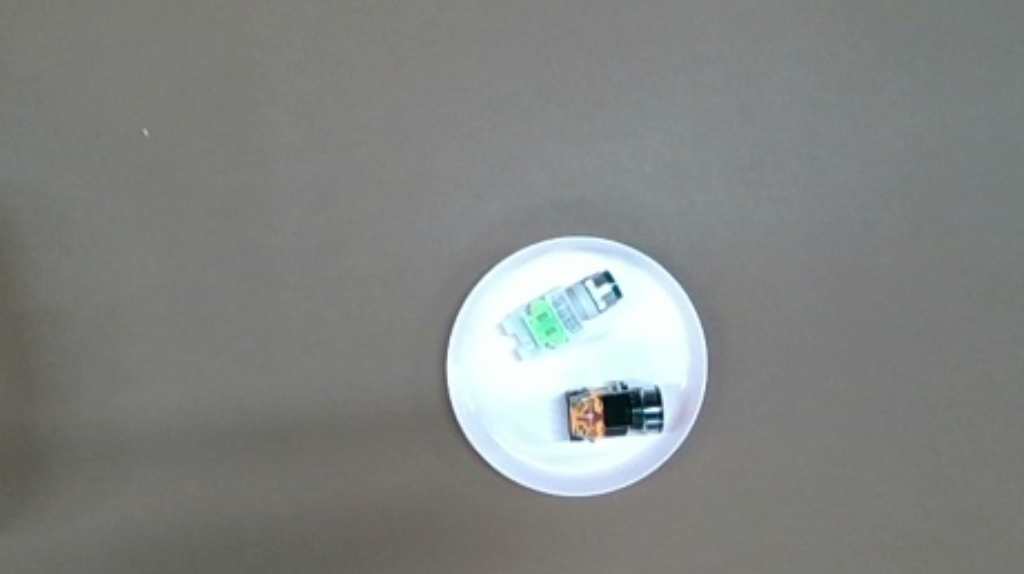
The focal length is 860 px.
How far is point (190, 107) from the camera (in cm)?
60.2
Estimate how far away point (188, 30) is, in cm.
59.6
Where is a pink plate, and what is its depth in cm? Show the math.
Pixel: (488, 432)
Edge pixels: (484, 459), (670, 274)
Span in the image = √((670 − 484)² + (459 − 274)²) = 262 px
Physical span ≈ 18.7 cm
Depth = focal length × physical span ÷ span in the image = 860 × 18.7 ÷ 262 = 61.4 cm
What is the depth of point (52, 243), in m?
0.61
